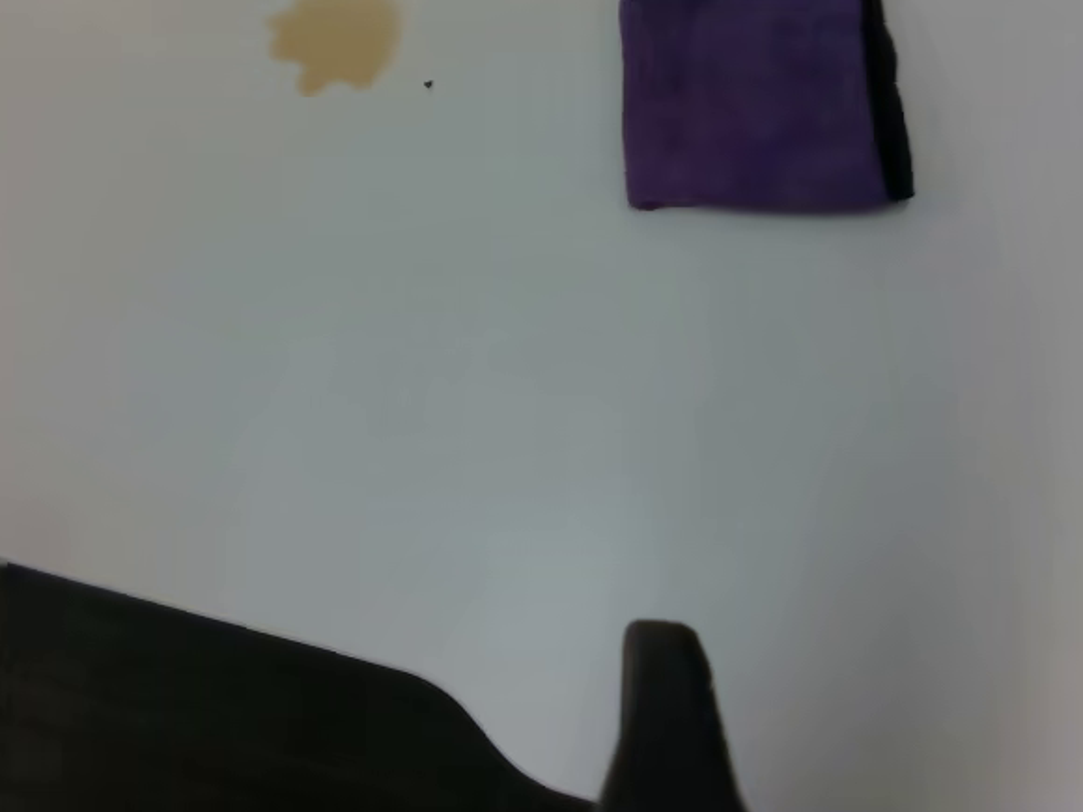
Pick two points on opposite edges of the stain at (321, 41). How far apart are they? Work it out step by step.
Real size ≈ 5.8 cm
Edge pixels: (271, 48), (400, 32)
Apparent size = √((400 − 271)² + (48 − 32)²) = 130 px
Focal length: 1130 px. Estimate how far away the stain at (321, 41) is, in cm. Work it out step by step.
Distance from the camera = focal length × real size ÷ apparent size = 1130 × 5.8 ÷ 130 = 50.4 cm
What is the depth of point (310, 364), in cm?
46.3
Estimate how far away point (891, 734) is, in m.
0.403
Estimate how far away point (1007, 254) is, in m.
0.447
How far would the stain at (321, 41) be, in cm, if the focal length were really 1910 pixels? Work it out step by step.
Distance from the camera = focal length × real size ÷ apparent size = 1910 × 5.8 ÷ 130 = 85.2 cm
